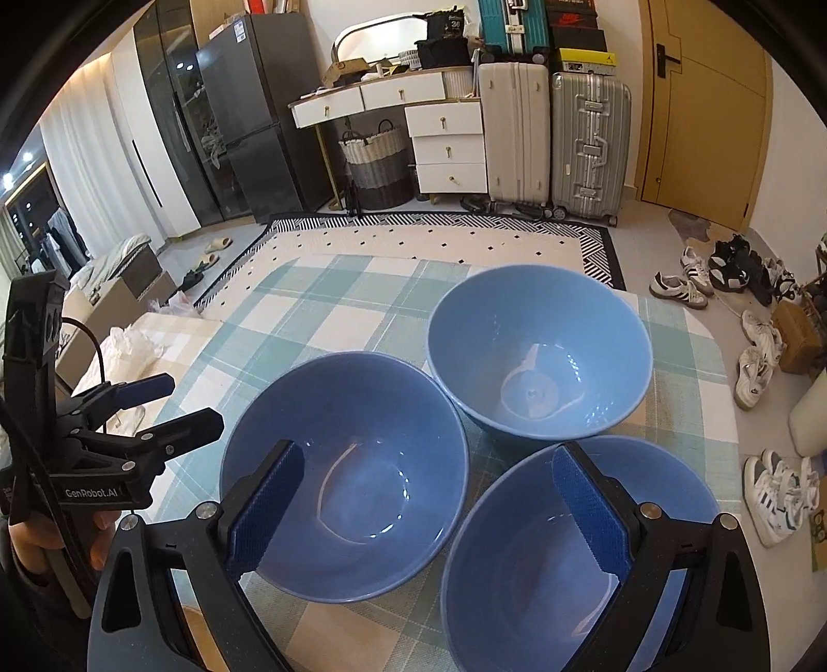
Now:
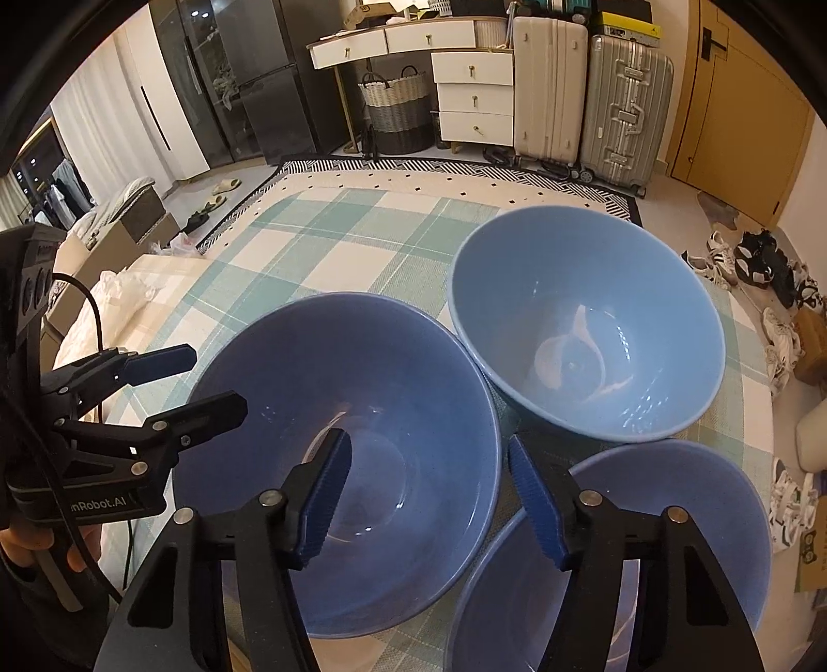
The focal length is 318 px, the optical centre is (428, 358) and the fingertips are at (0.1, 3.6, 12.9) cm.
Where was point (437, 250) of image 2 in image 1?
[418, 309]
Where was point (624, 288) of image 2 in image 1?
[574, 325]
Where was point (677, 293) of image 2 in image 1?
[614, 323]
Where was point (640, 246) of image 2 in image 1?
[580, 290]
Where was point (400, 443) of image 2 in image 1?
[399, 464]
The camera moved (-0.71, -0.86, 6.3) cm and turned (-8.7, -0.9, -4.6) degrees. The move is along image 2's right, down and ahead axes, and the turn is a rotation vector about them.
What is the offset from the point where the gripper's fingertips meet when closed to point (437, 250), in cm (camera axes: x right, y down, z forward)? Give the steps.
In image 1: (418, 309)
Lens distortion: small
Corrected for the turn = (418, 309) rotated by (8.7, 0.9, 4.6) degrees = (429, 258)
Disparity in x = 429 - 437 = -8 px, too small to triangulate
Depth ≈ 32.2 cm
Right of the camera ≈ 0.9 cm
Down from the camera ≈ -11.4 cm
Offset = (right, down, depth) - fingertips = (0.9, -11.4, 32.2) - (0.1, 3.6, 12.9) = (0.8, -15.0, 19.3) cm
Is that point where the fingertips would close? no
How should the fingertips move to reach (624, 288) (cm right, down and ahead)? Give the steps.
In image 1: (574, 325)
Lens distortion: too large to triangulate
Depth ≈ 21.0 cm
Right of the camera ≈ 15.3 cm
Down from the camera ≈ -5.5 cm
Offset = (right, down, depth) - fingertips = (15.3, -5.5, 21.0) - (0.1, 3.6, 12.9) = (15.2, -9.1, 8.1) cm
Is that point where the fingertips would close? no
